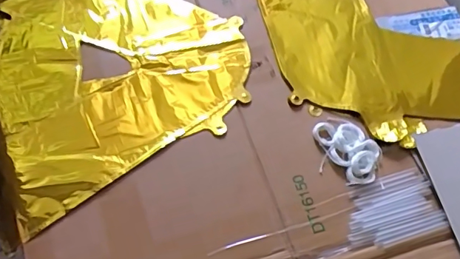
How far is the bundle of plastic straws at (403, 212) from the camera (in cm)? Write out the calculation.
Edge pixels: (348, 239), (443, 212)
Real size ~ 10.1 cm
Size in pixels = sqrt((443 - 348)**2 + (239 - 212)**2) = 99 px
Focal length ~ 470 px
Depth = focal length * real size / size in pixels = 470 * 10.1 / 99 = 47.9 cm
